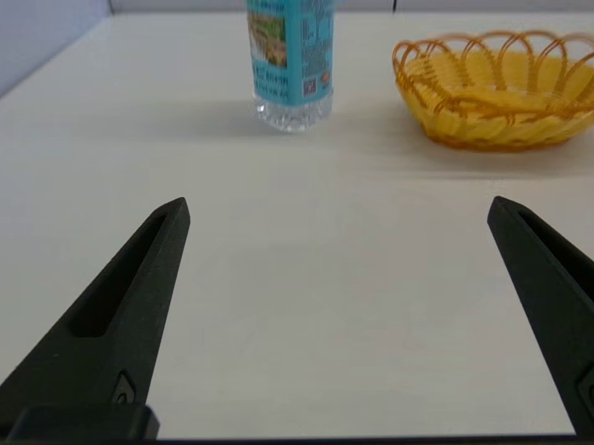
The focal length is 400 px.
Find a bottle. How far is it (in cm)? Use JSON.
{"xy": [291, 62], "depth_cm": 28.7}
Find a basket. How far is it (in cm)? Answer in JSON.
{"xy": [515, 87], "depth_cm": 34.4}
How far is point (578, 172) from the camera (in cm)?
28.9
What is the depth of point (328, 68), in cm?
30.8
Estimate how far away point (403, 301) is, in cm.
20.8
